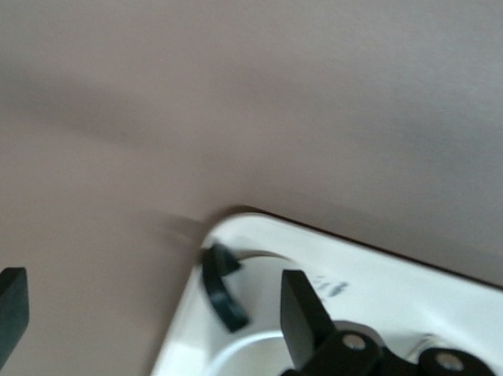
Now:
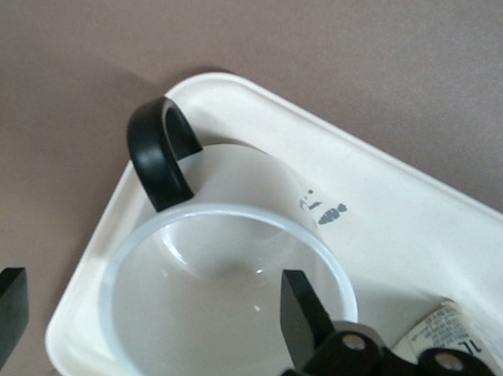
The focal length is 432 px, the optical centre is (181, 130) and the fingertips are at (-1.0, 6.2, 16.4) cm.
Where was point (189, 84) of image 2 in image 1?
[226, 222]
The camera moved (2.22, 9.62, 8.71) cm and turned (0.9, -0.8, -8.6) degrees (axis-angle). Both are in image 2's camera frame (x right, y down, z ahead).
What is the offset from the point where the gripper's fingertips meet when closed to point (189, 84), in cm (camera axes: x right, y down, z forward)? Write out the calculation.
In image 1: (226, 222)
Lens distortion: small
With the camera's turn undone = (226, 222) rotated by (-0.9, 0.8, 8.6) degrees = (217, 235)
Parallax in y = 235 - 84 = 151 px
Pixels from centre = 235 - 130 = 105 px
Depth = (focal length × move down - pixels from centre × move ahead) / parallax = (432 × 9.62 - 105 × 8.71) / 151 = (4155.84 - 914.55) / 151 = 3241.29 / 151 = 21.5 cm
Right of the camera = (x - centre x) × depth / focal length = (189 - 181) × 21.5 / 432 = 0.4 cm
Down from the camera = (y - centre y) × depth / focal length = (84 - 130) × 21.5 / 432 = -2.3 cm
From the fingertips = (right, down, depth) - fingertips = (0.4, -2.3, 21.5) - (-1.0, 6.2, 16.4) = (1.4, -8.5, 5.1) cm
Is that point where the fingertips would close? no
